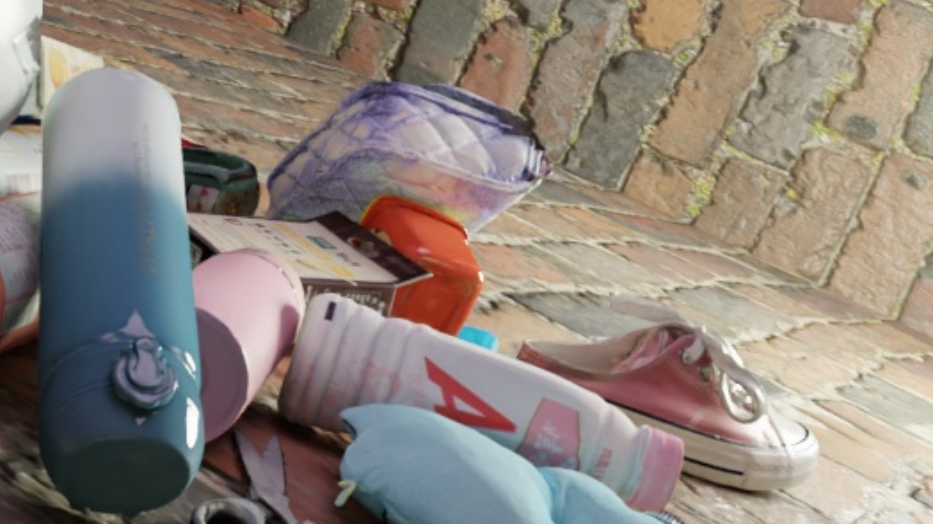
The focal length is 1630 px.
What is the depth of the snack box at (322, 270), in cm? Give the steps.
Opposite edges: (189, 225), (426, 274)
Actual size parallel to the image plane: about 14.5 cm
Apparent size = sqrt((426 - 189)^2 + (274 - 225)^2) = 242 px
Distance = focal length * actual size / apparent size = 1630 * 14.5 / 242 = 97.7 cm
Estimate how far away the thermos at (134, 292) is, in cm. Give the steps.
Opposite edges: (119, 68), (119, 516)
Actual size parallel to the image plane: about 18.2 cm
Apparent size = 516 - 68 = 448 px
Distance = focal length * actual size / apparent size = 1630 * 18.2 / 448 = 66.2 cm
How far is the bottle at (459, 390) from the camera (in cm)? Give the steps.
Opposite edges: (290, 354), (681, 467)
Actual size parallel to the image plane: about 20.2 cm
Apparent size = sqrt((681 - 290)^2 + (467 - 354)^2) = 407 px
Distance = focal length * actual size / apparent size = 1630 * 20.2 / 407 = 80.9 cm
